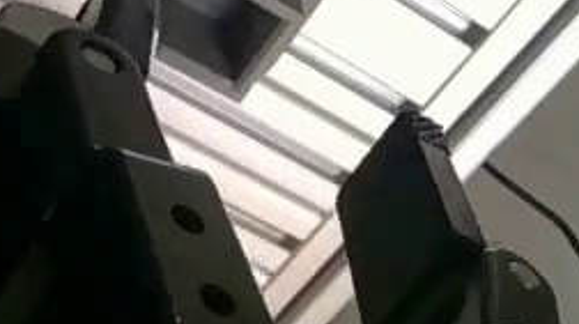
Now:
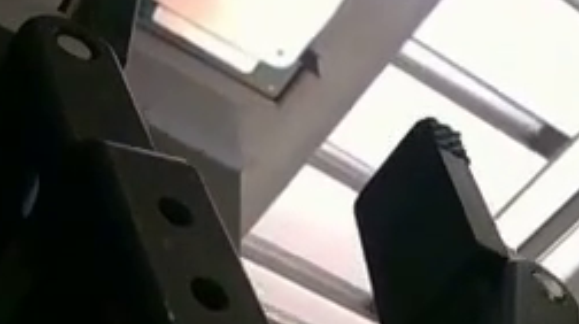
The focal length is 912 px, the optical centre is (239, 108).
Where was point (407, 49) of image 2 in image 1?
out of view
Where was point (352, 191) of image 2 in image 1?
out of view
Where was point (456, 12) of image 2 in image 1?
out of view
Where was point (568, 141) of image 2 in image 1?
out of view
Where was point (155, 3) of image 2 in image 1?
out of view
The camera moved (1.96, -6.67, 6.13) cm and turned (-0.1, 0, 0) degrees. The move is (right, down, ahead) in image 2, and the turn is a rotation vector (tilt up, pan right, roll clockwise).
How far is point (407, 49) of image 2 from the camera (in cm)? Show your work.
Match in image 1: out of view, so can't triangulate
Depth by eye ≈ 24.5 cm
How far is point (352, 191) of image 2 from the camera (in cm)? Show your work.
Match in image 1: out of view, so can't triangulate
Depth by eye ≈ 27.0 cm
